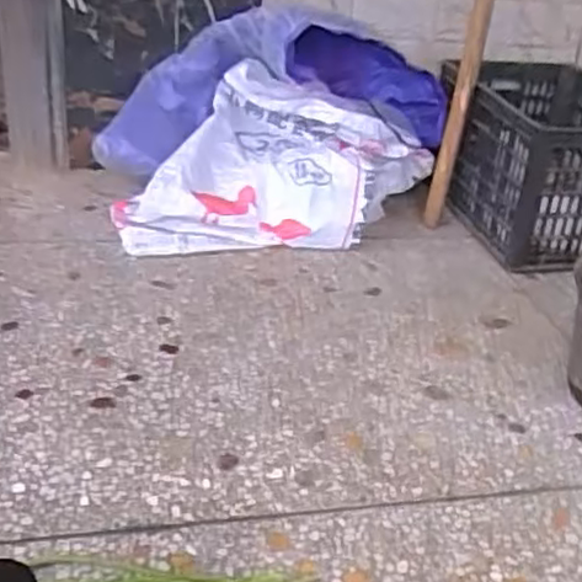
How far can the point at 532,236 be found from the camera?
146.7 cm

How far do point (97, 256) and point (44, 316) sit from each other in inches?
7.28

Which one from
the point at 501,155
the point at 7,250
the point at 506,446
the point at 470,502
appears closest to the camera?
the point at 470,502

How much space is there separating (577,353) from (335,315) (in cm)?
38.9

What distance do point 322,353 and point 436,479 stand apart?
289mm

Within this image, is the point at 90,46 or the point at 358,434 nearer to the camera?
the point at 358,434

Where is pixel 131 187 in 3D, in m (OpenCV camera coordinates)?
(-0.306, -0.198, 1.580)

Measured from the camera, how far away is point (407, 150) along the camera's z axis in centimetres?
162.0

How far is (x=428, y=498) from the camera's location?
96.9 cm

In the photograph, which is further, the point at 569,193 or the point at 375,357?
the point at 569,193

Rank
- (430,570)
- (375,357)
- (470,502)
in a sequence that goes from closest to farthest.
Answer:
(430,570) < (470,502) < (375,357)

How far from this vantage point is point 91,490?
935 millimetres

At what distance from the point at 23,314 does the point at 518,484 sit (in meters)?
0.74

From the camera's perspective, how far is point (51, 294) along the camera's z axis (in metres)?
1.29

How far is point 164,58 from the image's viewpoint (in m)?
1.55

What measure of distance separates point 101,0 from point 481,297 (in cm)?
86.4

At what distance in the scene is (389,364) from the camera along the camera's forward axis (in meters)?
1.21

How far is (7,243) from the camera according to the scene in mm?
1390

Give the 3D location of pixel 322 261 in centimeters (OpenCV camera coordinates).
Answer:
(5.8, -5.3, 146.2)

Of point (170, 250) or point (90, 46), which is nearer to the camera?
point (170, 250)

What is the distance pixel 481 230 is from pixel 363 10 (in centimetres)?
51.1

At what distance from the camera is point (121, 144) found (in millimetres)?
1496

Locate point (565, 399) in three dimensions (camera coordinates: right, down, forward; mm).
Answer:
(396, 156, 1155)
